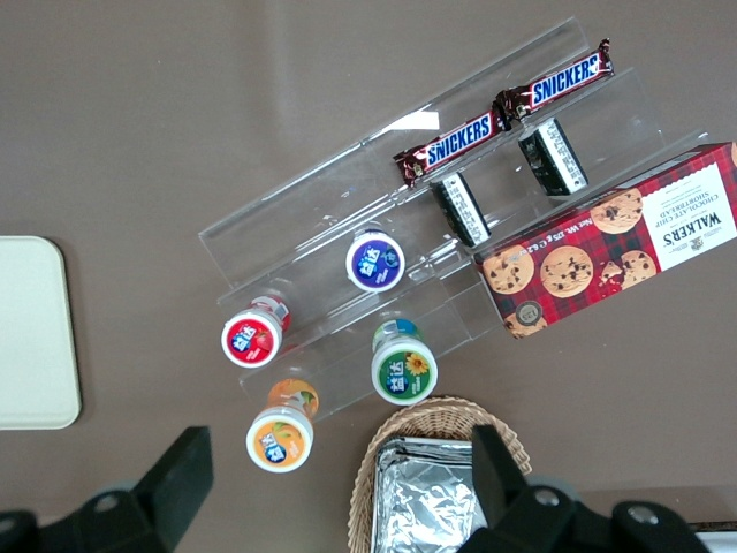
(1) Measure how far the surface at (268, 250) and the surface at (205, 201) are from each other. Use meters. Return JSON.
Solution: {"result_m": 0.096}
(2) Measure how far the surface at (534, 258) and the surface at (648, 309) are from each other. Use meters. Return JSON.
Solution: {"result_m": 0.292}
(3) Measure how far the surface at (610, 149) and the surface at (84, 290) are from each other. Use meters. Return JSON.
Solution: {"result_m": 0.666}
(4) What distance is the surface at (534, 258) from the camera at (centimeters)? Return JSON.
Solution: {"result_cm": 39.8}
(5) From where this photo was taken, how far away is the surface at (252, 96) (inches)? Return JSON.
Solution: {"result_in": 21.3}
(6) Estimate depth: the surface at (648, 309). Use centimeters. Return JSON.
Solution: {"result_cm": 58.9}
